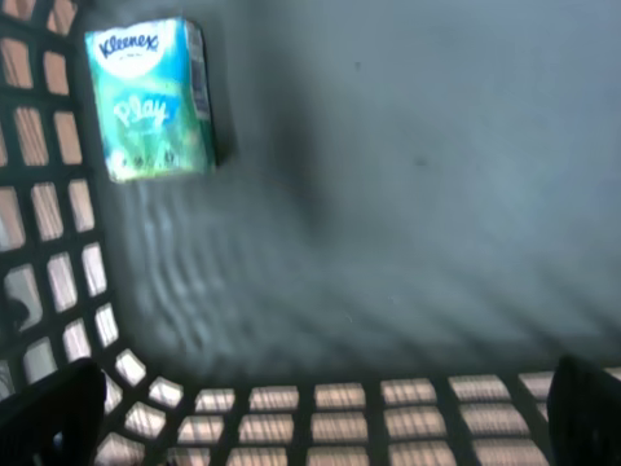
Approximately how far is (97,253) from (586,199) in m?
0.265

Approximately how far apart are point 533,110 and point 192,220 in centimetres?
19.4

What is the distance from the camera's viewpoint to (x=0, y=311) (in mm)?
170

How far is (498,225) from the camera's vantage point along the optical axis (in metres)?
0.227

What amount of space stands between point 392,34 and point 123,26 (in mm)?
143

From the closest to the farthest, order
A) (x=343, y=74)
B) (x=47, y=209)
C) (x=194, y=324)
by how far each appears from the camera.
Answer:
(x=47, y=209)
(x=343, y=74)
(x=194, y=324)

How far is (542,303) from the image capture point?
0.230 meters

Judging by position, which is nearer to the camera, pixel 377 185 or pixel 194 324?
pixel 377 185

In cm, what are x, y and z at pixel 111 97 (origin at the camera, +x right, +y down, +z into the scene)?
(-9.8, -6.7, 20.6)

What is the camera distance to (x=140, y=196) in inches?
9.50

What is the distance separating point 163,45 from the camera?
7.91 inches

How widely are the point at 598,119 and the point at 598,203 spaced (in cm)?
4.4

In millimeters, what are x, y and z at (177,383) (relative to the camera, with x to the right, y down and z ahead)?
(-78, 88, 246)

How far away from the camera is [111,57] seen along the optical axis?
0.666ft

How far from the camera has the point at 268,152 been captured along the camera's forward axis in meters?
0.232

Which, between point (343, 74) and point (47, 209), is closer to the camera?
point (47, 209)

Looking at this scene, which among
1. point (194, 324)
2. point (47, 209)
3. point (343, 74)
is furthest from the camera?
point (194, 324)

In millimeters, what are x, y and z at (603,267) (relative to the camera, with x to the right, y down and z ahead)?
(159, 19, 225)

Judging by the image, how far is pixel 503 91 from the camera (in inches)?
8.48

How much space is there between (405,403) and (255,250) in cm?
11.4

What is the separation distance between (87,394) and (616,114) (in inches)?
10.13

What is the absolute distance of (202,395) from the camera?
24.0 centimetres

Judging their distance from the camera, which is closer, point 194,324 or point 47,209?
point 47,209
